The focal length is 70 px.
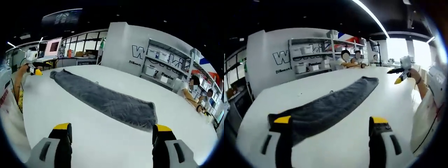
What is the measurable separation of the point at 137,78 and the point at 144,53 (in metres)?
1.828

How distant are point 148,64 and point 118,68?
108.0cm

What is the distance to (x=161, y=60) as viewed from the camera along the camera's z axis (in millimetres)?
1562

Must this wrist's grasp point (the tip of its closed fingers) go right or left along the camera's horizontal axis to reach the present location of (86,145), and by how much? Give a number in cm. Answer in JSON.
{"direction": "left", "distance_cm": 7.2}

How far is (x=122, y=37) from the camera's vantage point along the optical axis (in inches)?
88.07

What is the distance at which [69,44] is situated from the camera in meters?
4.277

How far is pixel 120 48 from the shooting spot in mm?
2413

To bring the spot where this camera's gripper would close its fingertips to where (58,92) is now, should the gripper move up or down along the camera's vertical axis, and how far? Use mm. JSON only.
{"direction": "up", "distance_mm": 45}

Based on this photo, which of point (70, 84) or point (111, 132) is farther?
point (70, 84)

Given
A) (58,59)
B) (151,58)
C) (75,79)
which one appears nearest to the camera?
(75,79)

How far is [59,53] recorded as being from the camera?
9.593 feet

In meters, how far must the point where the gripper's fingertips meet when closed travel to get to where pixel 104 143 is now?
0.083

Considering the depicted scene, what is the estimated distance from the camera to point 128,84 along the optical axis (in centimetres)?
61.3

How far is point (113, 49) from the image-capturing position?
8.341ft

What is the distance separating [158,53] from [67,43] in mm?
6307

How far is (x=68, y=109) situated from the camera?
0.216 m

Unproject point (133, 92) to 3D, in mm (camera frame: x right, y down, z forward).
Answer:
(136, 15, 466)

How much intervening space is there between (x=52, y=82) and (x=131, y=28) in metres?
2.996

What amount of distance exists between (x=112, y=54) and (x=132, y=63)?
0.881 meters

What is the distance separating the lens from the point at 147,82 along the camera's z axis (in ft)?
2.811

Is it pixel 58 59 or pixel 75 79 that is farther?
pixel 58 59

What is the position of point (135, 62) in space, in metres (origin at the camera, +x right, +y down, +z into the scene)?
(0.812, -0.941, 2.341)

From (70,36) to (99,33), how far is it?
2872 mm

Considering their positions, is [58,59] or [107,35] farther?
[107,35]

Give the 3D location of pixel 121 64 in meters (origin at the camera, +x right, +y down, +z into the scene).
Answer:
(0.320, -0.928, 2.568)

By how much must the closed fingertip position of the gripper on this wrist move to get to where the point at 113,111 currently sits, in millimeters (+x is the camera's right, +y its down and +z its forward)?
(-8, 19, 125)

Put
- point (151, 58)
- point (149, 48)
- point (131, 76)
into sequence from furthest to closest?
1. point (151, 58)
2. point (149, 48)
3. point (131, 76)
